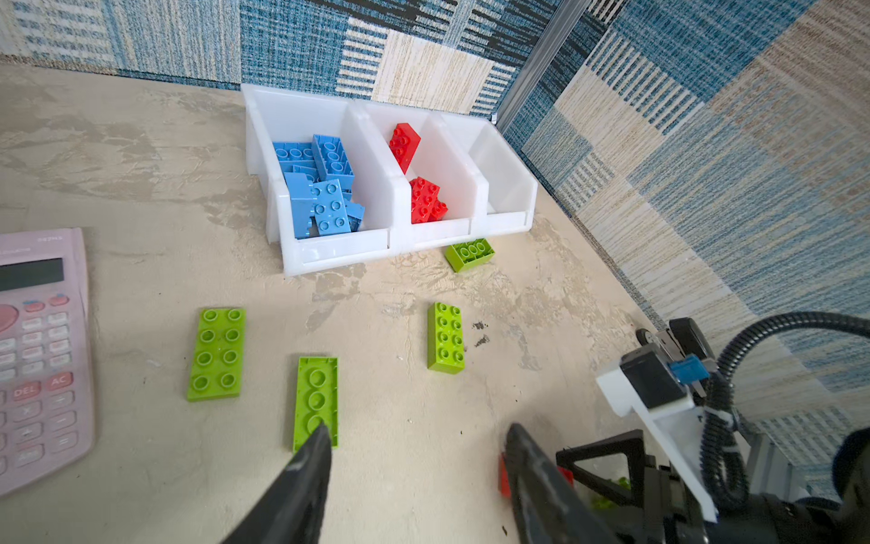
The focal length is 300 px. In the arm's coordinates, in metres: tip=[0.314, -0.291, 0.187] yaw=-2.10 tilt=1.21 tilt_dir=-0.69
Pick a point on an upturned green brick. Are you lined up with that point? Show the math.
Upturned green brick: pixel (316, 400)
Where the gripper would land if lowered straight down: (317, 496)
Gap right in the image ≈ -0.014 m
Gap up in the image ≈ 0.056 m
Image right, in the arm's axes = (cos(yaw), sin(yaw)) = (cos(-2.10), sin(-2.10)) = (-0.505, -0.863)
Image up, in the arm's axes = (-sin(yaw), cos(yaw)) = (0.863, -0.505)
Move = gap right × image right + gap up × image up = -0.014 × (-0.505, -0.863) + 0.056 × (0.863, -0.505) = (0.055, -0.016) m
Goal = tip + move = (0.314, -0.291) + (0.055, -0.016) = (0.369, -0.307) m
Length of the move = √(0.055² + (-0.016)²) = 0.057 m
Lined up (within 0.02 m)? 0.057 ≥ 0.02, so no
